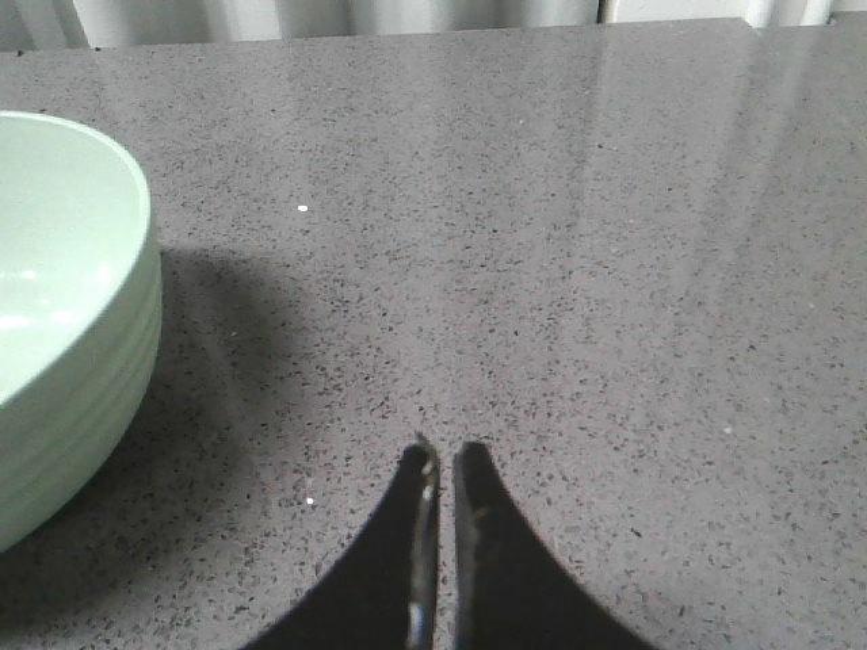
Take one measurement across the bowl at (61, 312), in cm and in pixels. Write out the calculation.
Actual span ≈ 13.5 cm
Edge pixels: (81, 125), (81, 489)
Span in pixels = 489 − 125 = 364 px
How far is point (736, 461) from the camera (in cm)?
25.3
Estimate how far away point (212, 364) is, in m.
0.29
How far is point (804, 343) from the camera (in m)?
0.30
